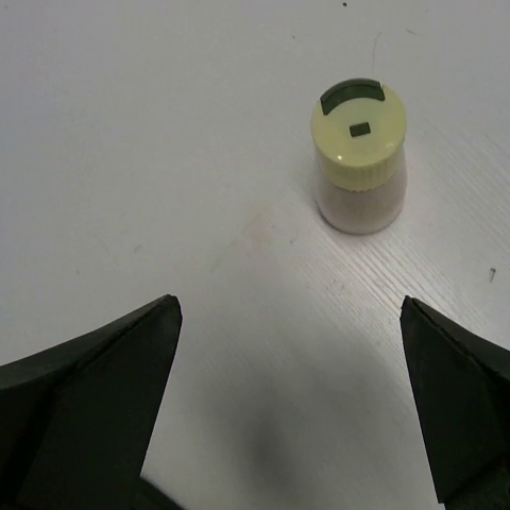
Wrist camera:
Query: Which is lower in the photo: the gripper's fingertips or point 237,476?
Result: Point 237,476
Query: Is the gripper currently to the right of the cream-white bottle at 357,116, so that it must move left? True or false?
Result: False
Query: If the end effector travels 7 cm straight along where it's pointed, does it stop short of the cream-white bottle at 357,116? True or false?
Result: True
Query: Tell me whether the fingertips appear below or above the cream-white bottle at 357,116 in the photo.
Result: Below
